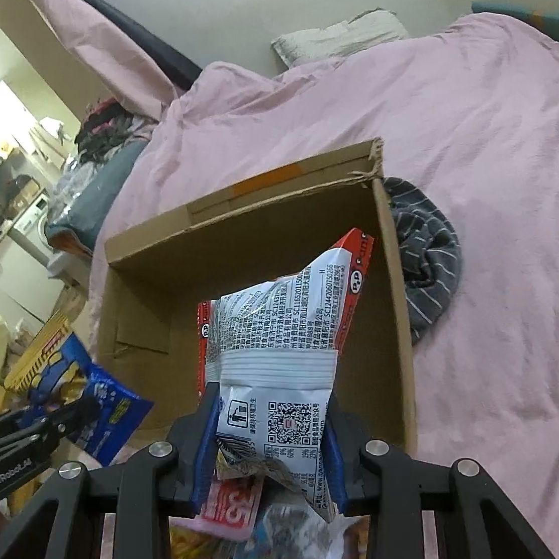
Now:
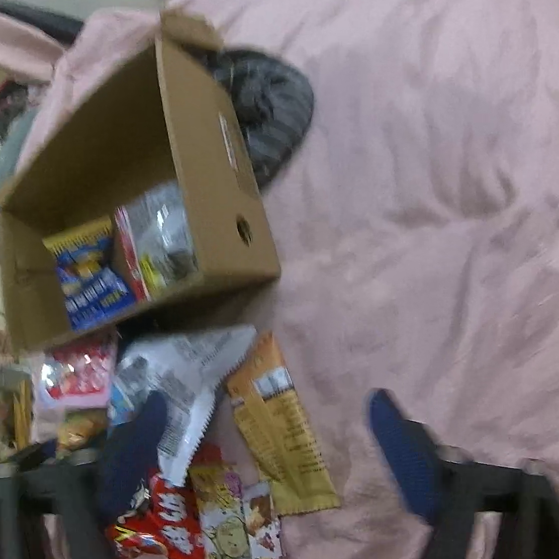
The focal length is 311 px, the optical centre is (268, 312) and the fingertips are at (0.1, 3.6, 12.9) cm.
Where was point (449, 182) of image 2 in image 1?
out of view
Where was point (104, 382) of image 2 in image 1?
[244, 518]
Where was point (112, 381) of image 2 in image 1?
[256, 521]
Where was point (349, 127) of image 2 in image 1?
[492, 305]
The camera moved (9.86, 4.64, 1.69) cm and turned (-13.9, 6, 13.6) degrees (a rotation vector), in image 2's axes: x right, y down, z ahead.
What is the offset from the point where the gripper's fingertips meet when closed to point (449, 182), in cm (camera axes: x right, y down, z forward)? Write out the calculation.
Match in image 1: out of view, so can't triangulate
Depth by eye ≈ 16.8 cm
Right of the camera ≈ 12.0 cm
Down from the camera ≈ -8.6 cm
From the fingertips = (right, down, depth) - fingertips = (12.0, -8.6, 16.8) - (0.1, 3.6, 12.9) = (11.9, -12.2, 3.9) cm
Between the fingers? no
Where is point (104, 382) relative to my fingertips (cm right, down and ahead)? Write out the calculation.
Match in image 1: (244, 518)
Lens distortion: too large to triangulate
Depth by eye ≈ 17.9 cm
Right of the camera ≈ -10.7 cm
Down from the camera ≈ 4.6 cm
From the fingertips = (right, down, depth) - fingertips = (-10.7, 4.6, 17.9) - (0.1, 3.6, 12.9) = (-10.8, 1.0, 5.0) cm
Between the fingers? no
